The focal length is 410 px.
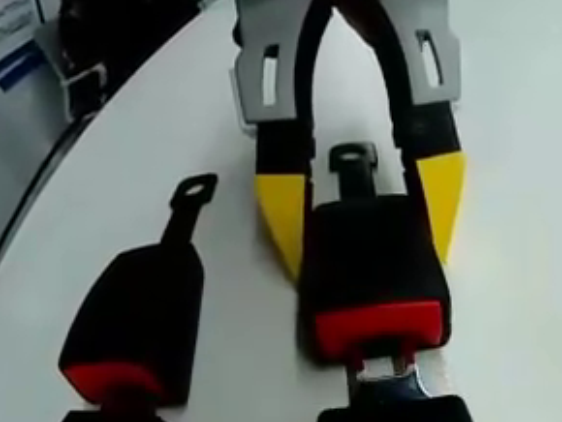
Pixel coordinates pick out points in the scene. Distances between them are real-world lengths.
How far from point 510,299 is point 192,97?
375 millimetres

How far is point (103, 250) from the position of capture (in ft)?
0.810

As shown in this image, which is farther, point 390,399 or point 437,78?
point 437,78

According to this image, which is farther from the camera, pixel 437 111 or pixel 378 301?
pixel 437 111

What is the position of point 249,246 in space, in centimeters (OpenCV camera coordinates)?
(-1.7, 1.8, 21.5)

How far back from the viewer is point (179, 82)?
0.497 meters

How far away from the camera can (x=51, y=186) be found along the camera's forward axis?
35.5 cm

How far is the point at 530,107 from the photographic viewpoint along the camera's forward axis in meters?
0.293

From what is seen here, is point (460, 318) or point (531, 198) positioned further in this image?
point (531, 198)

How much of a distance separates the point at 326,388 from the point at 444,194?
0.091m

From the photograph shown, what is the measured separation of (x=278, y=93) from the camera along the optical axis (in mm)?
163

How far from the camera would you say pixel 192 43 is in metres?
0.664

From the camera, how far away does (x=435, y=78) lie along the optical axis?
157mm

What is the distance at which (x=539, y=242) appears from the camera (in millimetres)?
175

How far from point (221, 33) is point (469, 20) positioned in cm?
40.0

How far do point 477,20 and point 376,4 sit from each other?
47.5 cm

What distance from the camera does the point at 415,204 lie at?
165 millimetres

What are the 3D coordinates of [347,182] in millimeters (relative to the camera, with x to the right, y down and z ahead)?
(33, -14, 205)

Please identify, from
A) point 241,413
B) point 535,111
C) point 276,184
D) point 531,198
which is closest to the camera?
point 241,413

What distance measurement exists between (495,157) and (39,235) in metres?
0.338

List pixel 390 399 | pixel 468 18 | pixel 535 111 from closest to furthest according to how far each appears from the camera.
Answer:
pixel 390 399 → pixel 535 111 → pixel 468 18

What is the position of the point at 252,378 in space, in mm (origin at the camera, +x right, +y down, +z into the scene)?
(-13, 64, 152)
